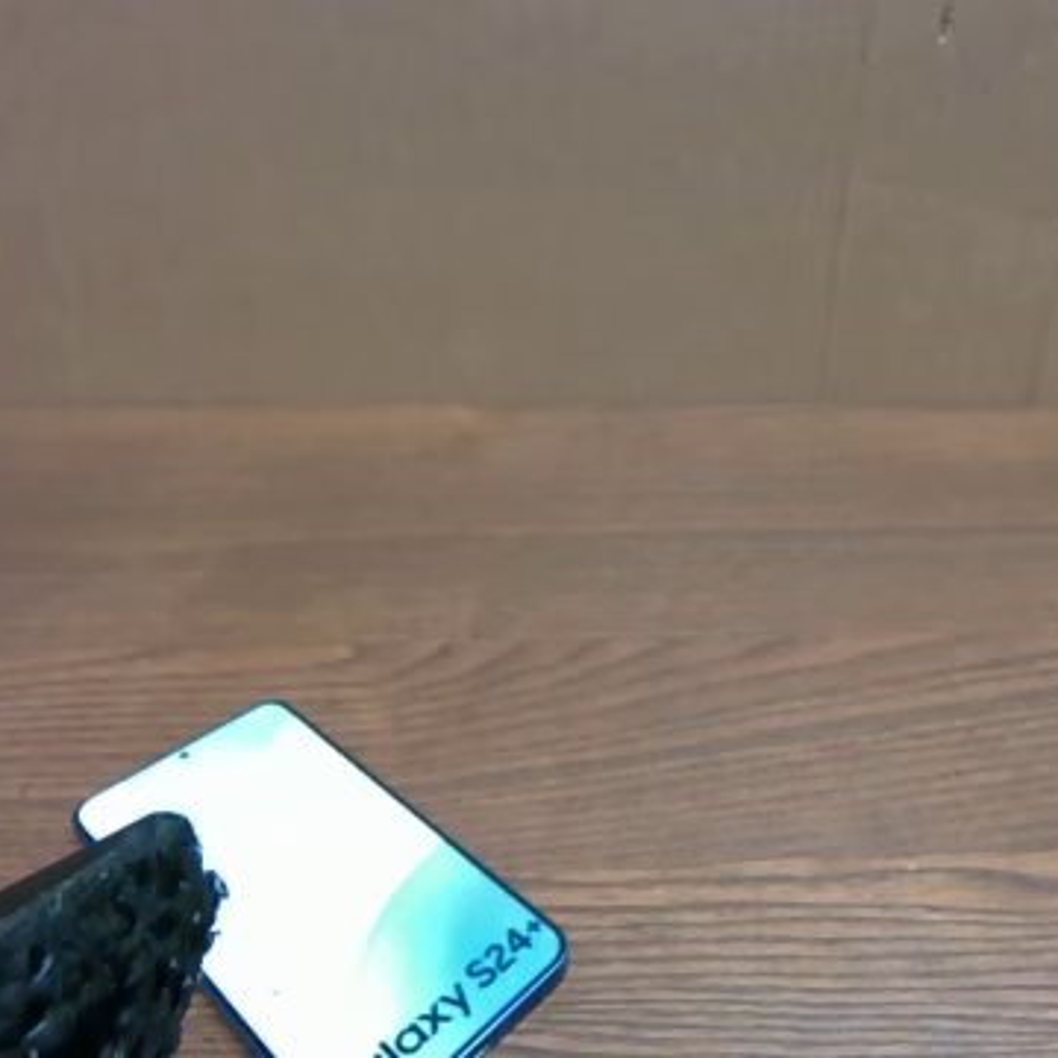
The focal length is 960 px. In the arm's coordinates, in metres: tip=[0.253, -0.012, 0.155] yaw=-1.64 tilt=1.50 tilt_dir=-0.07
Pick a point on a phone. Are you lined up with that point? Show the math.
Phone: pixel (383, 956)
Where the gripper would land, going straight down: below the image
Error right in the image ≈ -0.072 m
Error up in the image ≈ 0.102 m
Image right, in the arm's axes = (cos(yaw), sin(yaw)) = (cos(-1.64), sin(-1.64)) = (-0.069, -0.998)
Image up, in the arm's axes = (-sin(yaw), cos(yaw)) = (0.998, -0.069)
Move = error right · image right + error up · image up = -0.072 · (-0.069, -0.998) + 0.102 · (0.998, -0.069) = (0.107, 0.065) m
Target = tip + move = (0.253, -0.012) + (0.107, 0.065) = (0.360, 0.053) m
Length of the move = √(0.107² + 0.065²) = 0.125 m
Lined up (within 0.02 m)? 0.125 ≥ 0.02, so no
